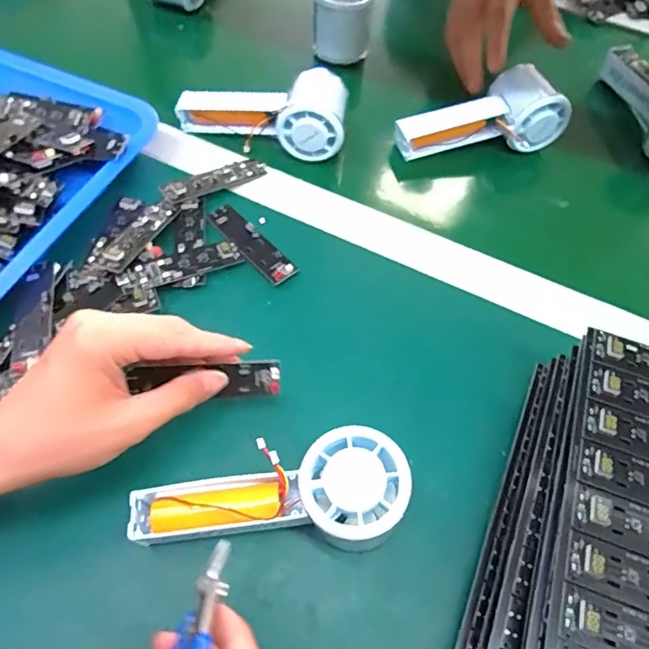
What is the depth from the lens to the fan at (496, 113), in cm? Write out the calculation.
Edge pixels: (403, 160), (556, 90)
True span across the view ≈ 15.3 cm
Span in pixels = √((556 - 403)² + (160 - 90)²) = 168 px
Focal length ≈ 530 px
Depth = focal length × true span / span in pixels = 530 × 15.3 / 168 = 48.3 cm
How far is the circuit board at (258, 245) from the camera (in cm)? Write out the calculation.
Edge pixels: (216, 209), (287, 279)
True span across the view ≈ 7.9 cm
Span in pixels = √((287 - 216)² + (279 - 209)²) = 100 px
Depth = focal length × true span / span in pixels = 530 × 7.9 / 100 = 41.9 cm
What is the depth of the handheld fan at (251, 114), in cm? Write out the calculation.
Edge pixels: (179, 124), (347, 94)
True span across the view ≈ 15.4 cm
Span in pixels = √((347 - 179)² + (124 - 94)²) = 171 px
Depth = focal length × true span / span in pixels = 530 × 15.4 / 171 = 47.7 cm
